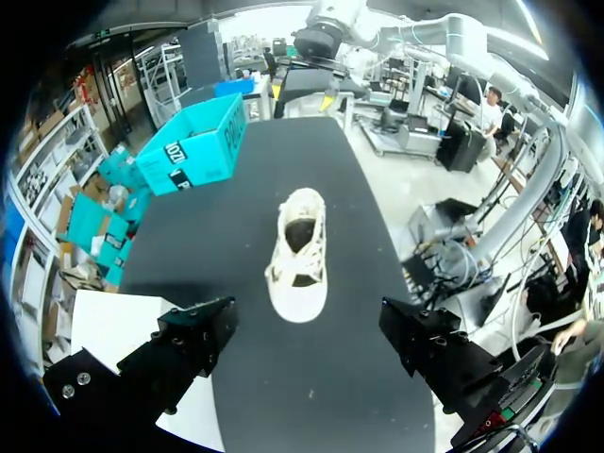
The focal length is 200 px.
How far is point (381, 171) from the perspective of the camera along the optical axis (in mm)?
1730

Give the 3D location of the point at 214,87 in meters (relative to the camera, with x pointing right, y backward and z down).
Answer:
(-0.716, -1.116, -1.119)

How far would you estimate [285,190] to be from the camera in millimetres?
495

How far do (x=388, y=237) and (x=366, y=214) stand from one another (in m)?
0.07

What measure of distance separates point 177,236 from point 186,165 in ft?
0.64

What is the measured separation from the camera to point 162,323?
57mm

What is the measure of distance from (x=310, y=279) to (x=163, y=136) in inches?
28.86

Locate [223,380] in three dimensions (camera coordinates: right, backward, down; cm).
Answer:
(-14.1, -24.3, 24.8)

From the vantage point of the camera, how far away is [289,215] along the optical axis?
0.38m

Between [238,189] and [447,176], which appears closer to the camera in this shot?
[238,189]

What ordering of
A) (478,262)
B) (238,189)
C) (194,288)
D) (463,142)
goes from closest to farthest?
(194,288), (238,189), (478,262), (463,142)

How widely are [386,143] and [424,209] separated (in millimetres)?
1215

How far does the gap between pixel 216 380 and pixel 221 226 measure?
1.073 ft

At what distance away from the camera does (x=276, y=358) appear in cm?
27.6

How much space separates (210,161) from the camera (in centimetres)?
46.1

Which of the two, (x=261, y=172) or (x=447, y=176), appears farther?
(x=447, y=176)

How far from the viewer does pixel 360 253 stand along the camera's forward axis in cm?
39.3

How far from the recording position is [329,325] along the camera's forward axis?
311 mm

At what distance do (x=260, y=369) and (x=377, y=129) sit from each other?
8.359 feet

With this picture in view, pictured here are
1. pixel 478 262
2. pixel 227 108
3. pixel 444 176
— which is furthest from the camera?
pixel 444 176

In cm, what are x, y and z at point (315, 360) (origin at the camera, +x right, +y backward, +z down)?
(1.3, -27.5, 20.7)

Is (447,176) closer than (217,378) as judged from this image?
No

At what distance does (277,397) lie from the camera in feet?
0.77
